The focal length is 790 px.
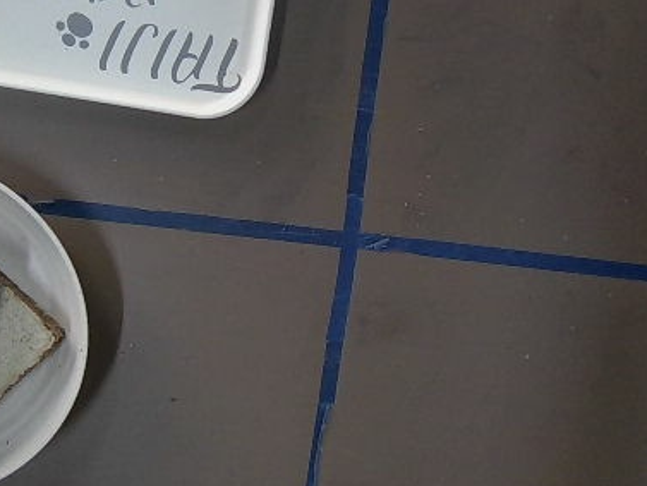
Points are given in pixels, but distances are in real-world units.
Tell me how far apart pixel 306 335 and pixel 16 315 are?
16.9 cm

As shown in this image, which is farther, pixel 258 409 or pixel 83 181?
pixel 258 409

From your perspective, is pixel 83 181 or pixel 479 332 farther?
pixel 479 332

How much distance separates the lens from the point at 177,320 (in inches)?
18.66

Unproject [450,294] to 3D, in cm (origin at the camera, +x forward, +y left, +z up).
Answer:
(48.4, -7.7, -3.1)

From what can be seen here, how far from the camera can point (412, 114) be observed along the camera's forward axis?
0.466 m

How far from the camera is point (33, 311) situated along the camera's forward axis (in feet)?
1.462

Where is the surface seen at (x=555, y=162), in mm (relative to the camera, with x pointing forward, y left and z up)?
(477, -137, 48)

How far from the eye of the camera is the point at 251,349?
1.576 ft

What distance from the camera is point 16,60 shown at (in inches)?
17.42

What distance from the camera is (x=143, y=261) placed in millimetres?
467

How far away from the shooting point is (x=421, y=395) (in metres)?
0.493

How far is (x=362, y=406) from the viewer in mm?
491

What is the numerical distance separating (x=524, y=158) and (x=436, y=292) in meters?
0.095

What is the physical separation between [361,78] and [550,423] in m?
0.243

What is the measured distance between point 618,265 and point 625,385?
0.076 metres

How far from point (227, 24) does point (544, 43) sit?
184 mm

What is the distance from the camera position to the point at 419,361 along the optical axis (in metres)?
0.490

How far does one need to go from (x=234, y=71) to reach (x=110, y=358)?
0.186 m

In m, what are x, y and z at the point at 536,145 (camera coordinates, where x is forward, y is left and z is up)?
(0.474, -0.126, 0.058)
